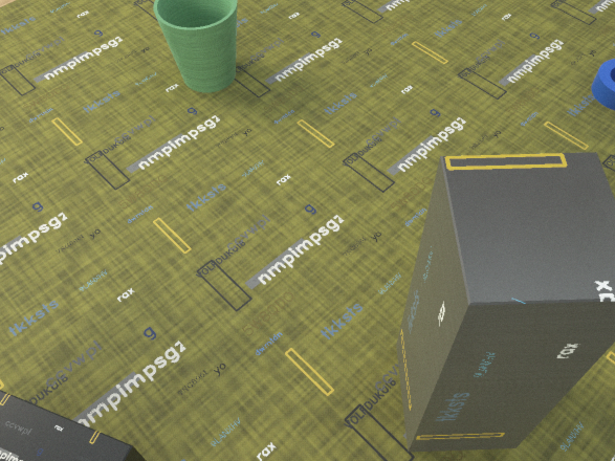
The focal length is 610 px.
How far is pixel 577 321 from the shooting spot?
0.236 meters

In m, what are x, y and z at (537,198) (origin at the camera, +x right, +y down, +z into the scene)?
(0.095, -0.013, 0.249)

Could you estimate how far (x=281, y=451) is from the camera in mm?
389

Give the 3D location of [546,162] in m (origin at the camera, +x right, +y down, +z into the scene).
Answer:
(0.103, -0.029, 0.260)

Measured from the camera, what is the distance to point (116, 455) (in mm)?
325

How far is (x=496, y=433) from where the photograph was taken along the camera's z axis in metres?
0.357

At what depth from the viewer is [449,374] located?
0.279m

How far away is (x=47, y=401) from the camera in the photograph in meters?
0.412

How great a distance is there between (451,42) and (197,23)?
0.251 metres

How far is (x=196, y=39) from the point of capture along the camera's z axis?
1.698 feet

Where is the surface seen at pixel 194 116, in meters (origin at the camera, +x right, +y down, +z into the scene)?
(-0.103, -0.104, 0.561)

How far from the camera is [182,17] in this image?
22.24 inches

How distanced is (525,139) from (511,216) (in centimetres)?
32.1

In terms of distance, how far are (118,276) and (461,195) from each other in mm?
302

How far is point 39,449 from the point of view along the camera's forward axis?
32.7 centimetres
